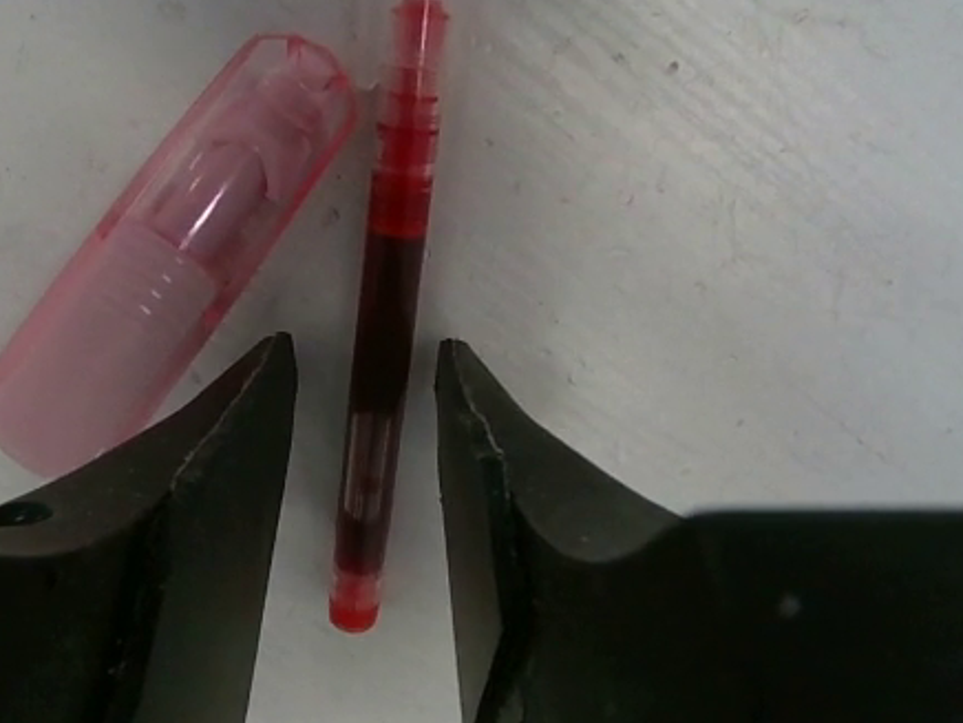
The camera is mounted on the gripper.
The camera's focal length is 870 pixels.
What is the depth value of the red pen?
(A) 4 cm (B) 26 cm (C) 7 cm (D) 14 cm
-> (D)
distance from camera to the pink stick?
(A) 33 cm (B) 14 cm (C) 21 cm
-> (B)
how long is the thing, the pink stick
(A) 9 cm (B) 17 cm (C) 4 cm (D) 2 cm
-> (A)
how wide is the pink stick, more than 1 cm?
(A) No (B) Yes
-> (B)
